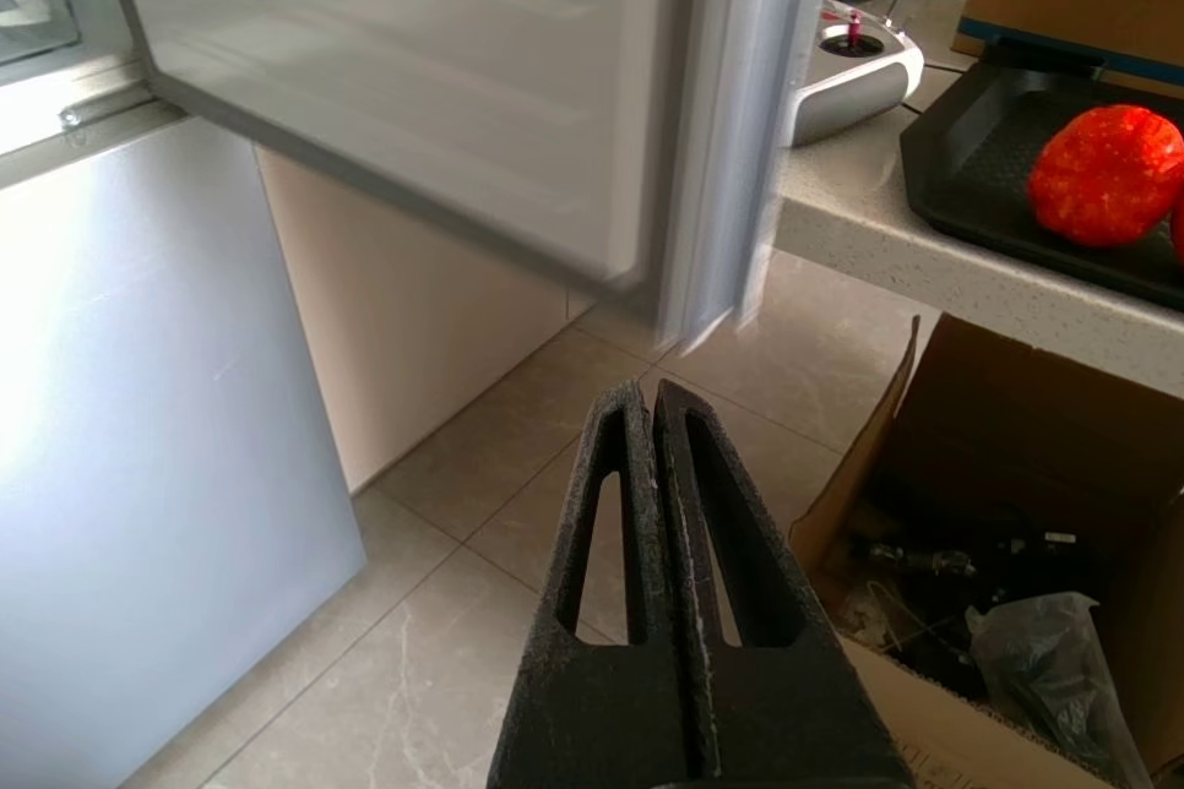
Is a leftward sweep from the image centre the one that risks meeting the black tray at 975,139?
No

If the frame stays fixed, which way must the picture move to put the deeper red fruit at 1111,173 in the centre, left or right?
Left

